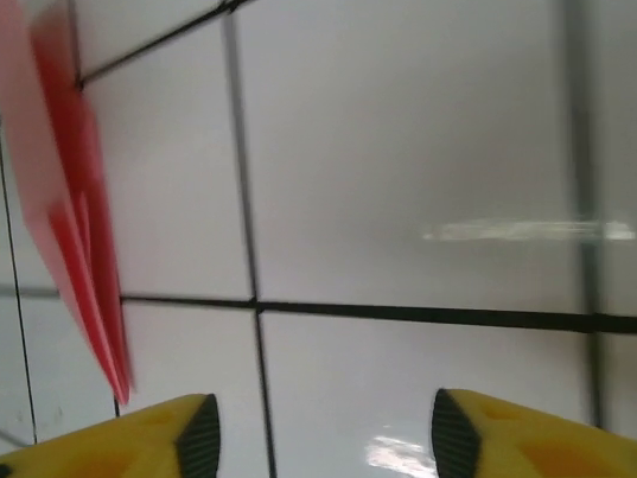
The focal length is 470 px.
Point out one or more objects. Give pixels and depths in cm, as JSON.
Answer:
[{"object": "paper", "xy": [62, 209], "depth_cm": 21.8}]

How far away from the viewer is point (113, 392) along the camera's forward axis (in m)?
0.222

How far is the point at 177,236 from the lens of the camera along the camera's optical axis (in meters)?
0.182

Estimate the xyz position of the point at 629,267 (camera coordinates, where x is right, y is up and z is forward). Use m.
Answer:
(0.063, -0.006, 0.095)

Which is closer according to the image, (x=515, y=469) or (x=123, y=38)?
(x=515, y=469)

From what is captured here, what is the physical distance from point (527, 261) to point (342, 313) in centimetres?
5.4

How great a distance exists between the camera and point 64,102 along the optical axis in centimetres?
22.1

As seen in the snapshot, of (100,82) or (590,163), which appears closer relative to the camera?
(590,163)

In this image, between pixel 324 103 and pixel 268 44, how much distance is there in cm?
2.9

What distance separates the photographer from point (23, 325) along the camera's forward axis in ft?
0.917

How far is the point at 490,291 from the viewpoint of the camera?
112mm

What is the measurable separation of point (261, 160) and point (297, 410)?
82 millimetres

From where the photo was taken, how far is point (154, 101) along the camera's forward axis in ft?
0.598

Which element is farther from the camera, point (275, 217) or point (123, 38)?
point (123, 38)

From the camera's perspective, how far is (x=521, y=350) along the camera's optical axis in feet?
0.358

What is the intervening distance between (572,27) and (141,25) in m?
0.155

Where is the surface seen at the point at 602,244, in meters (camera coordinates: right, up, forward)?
(0.059, -0.001, 0.098)

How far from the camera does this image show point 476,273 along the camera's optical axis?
4.48 inches
